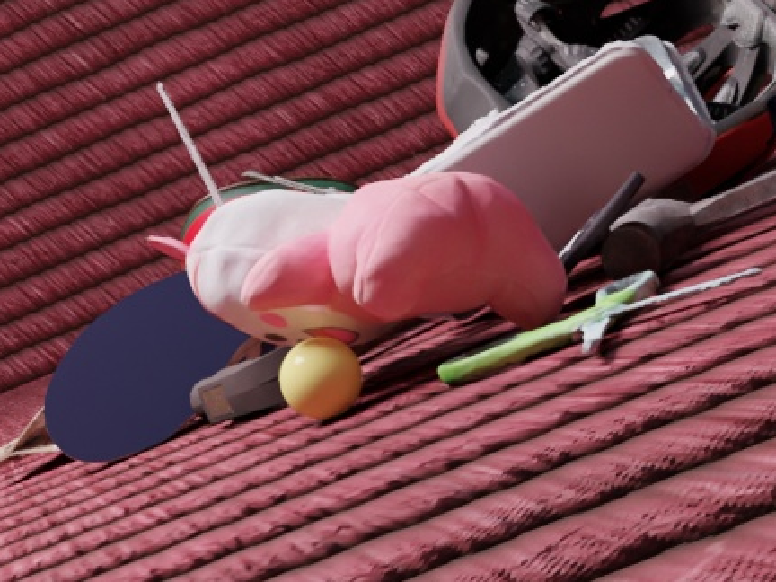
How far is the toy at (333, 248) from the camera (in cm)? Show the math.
Opposite edges: (189, 282), (554, 248)
Real span ≈ 18.9 cm
Apparent span = √((554 − 189)² + (282 − 248)²) = 367 px
Focal length ≈ 1650 px
Distance = focal length × real span ÷ apparent span = 1650 × 18.9 ÷ 367 = 85.0 cm
